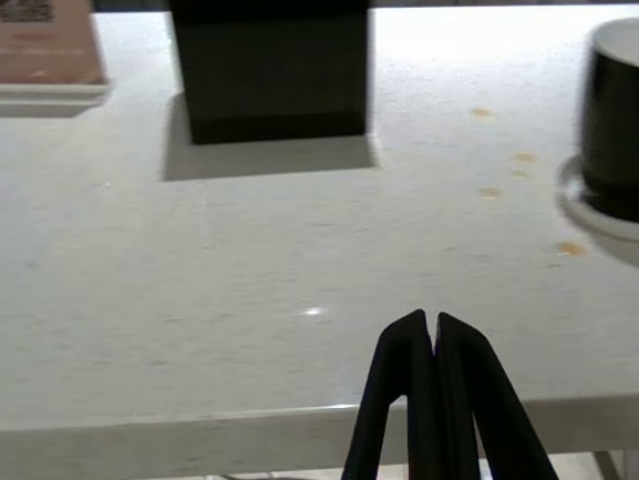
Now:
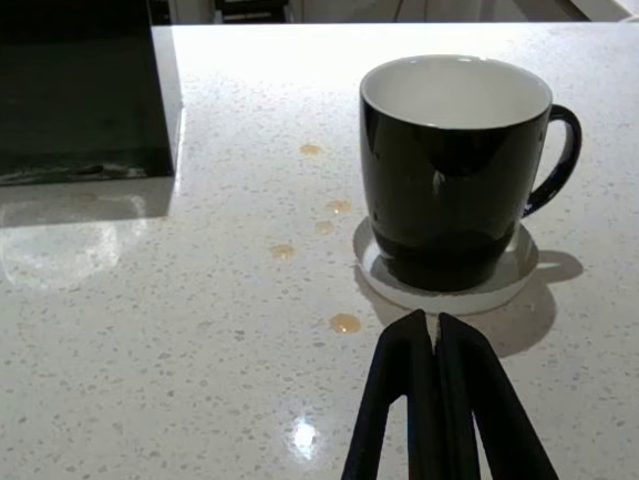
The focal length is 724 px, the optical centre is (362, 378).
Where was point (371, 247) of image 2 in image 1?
[572, 190]
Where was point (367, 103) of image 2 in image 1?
[599, 54]
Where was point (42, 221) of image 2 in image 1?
[269, 171]
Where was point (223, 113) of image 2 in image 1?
[389, 83]
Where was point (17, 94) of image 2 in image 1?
[249, 59]
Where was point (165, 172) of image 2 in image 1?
[361, 131]
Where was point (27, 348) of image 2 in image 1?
[304, 269]
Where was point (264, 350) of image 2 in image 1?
[509, 270]
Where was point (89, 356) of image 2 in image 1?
[361, 275]
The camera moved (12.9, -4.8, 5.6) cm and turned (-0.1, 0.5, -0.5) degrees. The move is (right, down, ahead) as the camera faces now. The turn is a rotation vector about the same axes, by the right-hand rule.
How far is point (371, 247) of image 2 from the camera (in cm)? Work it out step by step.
Same point in image 1: (572, 190)
Lens distortion: small
With the camera's turn undone = (572, 190) rotated by (0.1, -0.5, 0.5) degrees = (567, 191)
Parallax in x = 567 - 371 = 196 px
Pixels from centre = 567 - 362 = 205 px
Depth = (focal length * move right - pixels from centre * move ahead) / parallax = (724 * 12.9 - 205 * 5.6) / 196 = (9339.6 - 1148) / 196 = 8191.6 / 196 = 41.8 cm
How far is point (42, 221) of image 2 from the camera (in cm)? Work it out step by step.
Same point in image 1: (269, 171)
Lens distortion: small
With the camera's turn undone = (269, 171) rotated by (0.1, -0.5, 0.5) degrees = (264, 169)
Parallax in x = 264 - 42 = 222 px
Pixels from centre = 264 - 362 = -98 px
Depth = (focal length * move right - pixels from centre * move ahead) / parallax = (724 * 12.9 - (-98) * 5.6) / 222 = (9339.6 - (-548.8)) / 222 = 9888.4 / 222 = 44.5 cm
